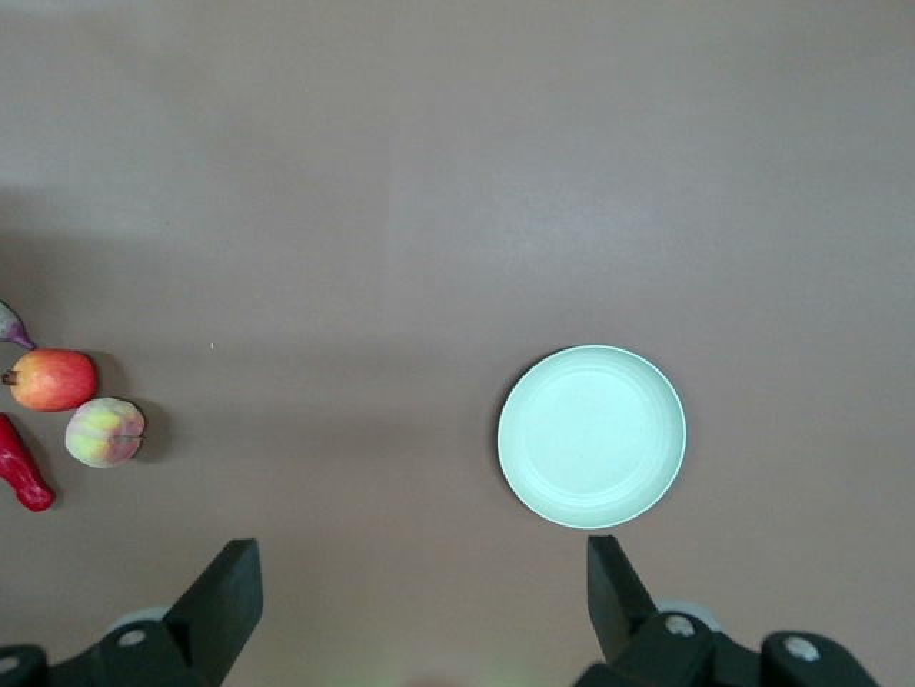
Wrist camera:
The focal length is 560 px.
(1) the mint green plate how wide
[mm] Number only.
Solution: 222
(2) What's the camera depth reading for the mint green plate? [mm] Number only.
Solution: 668
